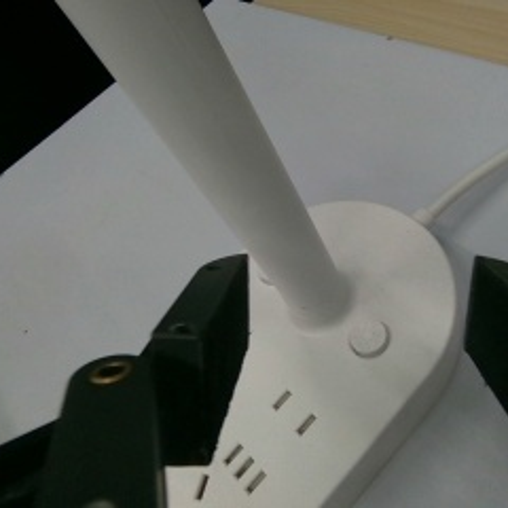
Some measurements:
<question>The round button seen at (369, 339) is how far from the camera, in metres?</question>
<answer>The camera is 0.163 m from the round button seen at (369, 339).</answer>
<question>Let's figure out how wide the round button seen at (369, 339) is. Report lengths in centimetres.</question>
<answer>Just about 1.4 cm.</answer>
